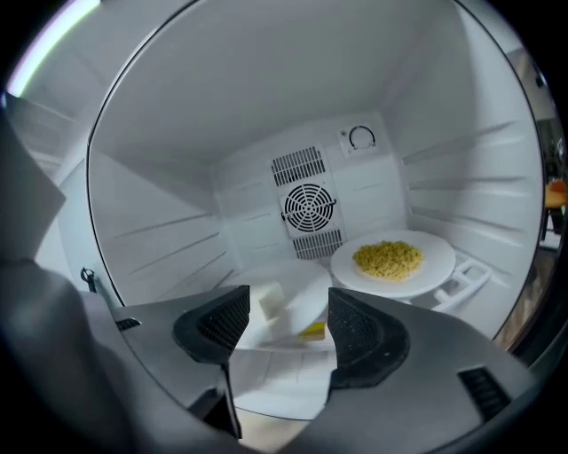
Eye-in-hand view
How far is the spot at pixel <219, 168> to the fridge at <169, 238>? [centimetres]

Looks like 16.0 cm.

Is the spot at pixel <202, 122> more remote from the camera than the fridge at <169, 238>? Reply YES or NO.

NO

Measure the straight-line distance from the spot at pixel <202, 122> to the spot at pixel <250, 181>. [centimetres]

12.7 cm

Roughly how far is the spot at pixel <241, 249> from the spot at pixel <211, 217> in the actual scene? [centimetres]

Estimated: 8.8 cm.

